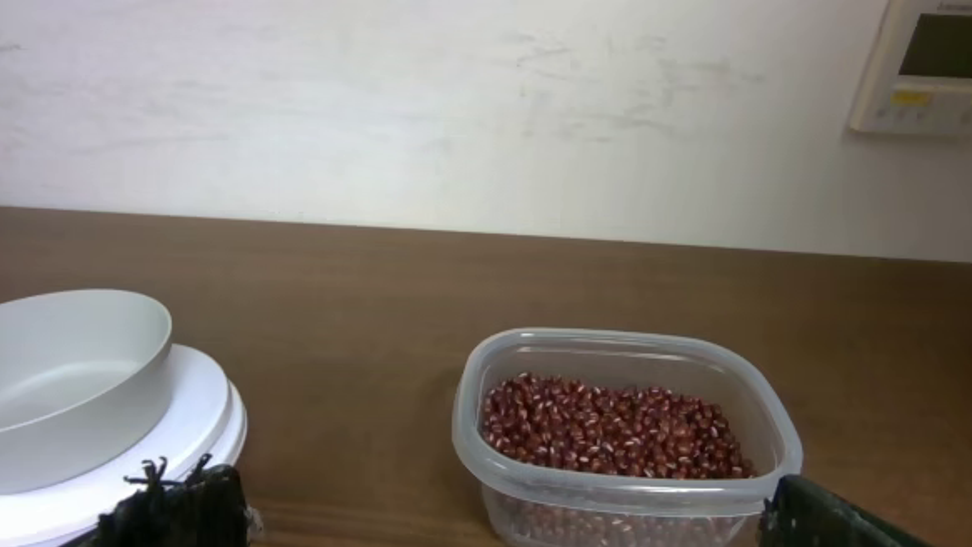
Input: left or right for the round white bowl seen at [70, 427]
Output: left
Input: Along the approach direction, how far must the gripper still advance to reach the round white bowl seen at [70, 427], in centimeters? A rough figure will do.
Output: 11
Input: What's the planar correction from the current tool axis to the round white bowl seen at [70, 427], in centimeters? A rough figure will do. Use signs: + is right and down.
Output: [-19, 7]
